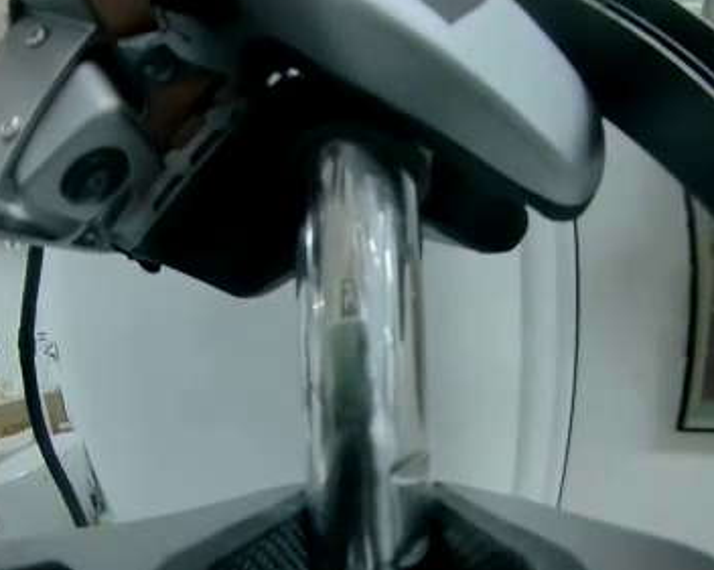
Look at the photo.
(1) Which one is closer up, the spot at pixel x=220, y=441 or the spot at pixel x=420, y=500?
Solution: The spot at pixel x=420, y=500
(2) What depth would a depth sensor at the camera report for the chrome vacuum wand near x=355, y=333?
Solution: 7.4 cm
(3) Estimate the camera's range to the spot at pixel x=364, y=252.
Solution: 7.9 cm
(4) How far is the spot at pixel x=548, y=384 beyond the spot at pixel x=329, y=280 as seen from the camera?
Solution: 6.0 cm
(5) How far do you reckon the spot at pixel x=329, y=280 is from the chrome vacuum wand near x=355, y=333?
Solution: 1.5 cm
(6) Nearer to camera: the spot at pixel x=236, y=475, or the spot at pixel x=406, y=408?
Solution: The spot at pixel x=406, y=408
